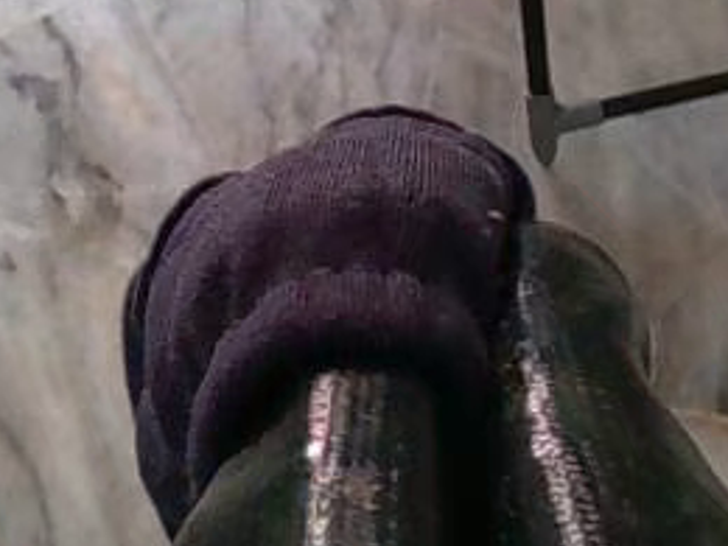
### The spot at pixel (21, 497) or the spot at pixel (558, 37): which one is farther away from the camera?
The spot at pixel (558, 37)

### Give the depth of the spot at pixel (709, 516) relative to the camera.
63 millimeters

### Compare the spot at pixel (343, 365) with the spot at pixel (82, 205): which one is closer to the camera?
The spot at pixel (343, 365)

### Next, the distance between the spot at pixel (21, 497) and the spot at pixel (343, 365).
807 millimeters

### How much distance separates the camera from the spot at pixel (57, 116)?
974 millimeters

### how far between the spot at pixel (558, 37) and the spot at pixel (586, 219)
177 millimeters

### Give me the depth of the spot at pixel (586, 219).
881 millimeters

